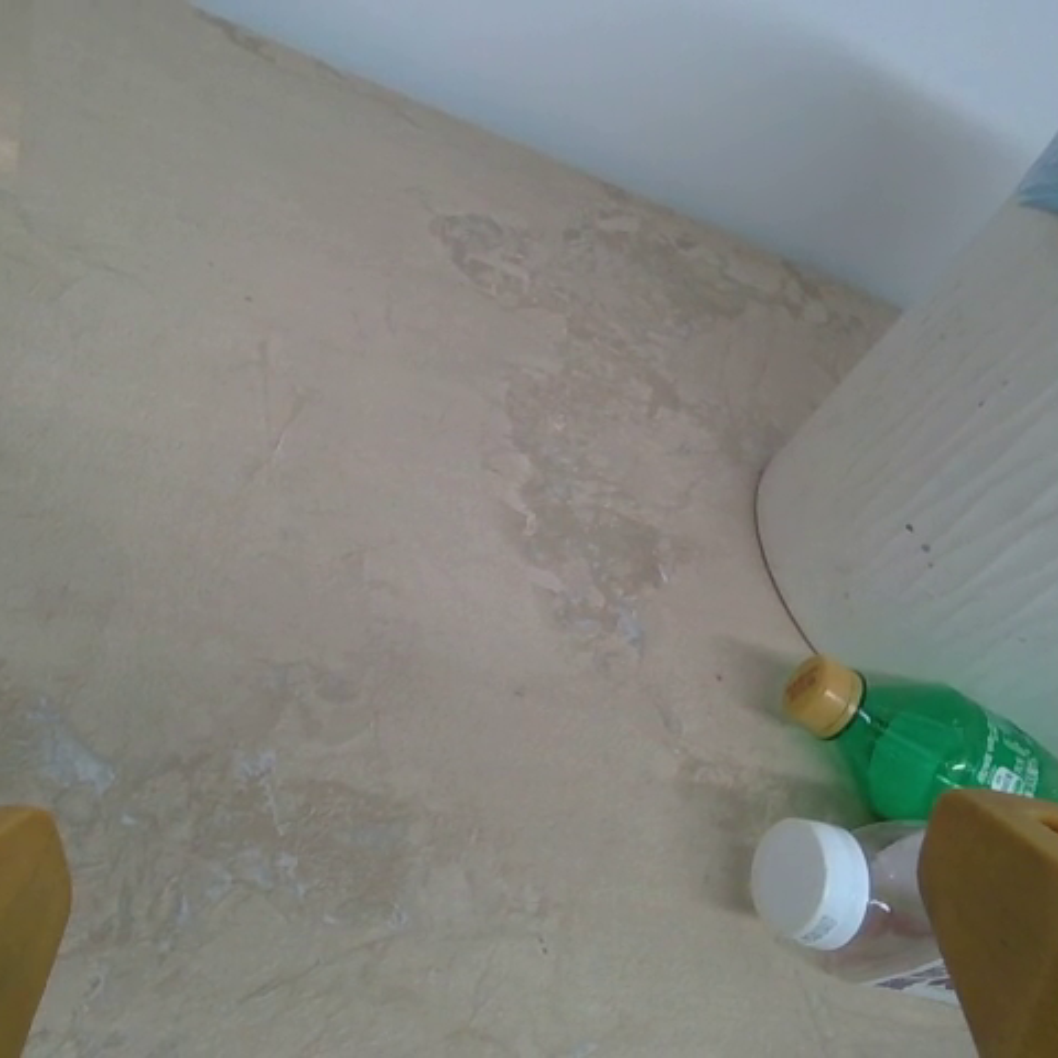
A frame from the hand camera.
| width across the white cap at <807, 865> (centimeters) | 4 |
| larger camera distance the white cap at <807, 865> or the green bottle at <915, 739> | green bottle |
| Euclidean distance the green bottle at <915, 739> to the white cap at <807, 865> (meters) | 0.09 |
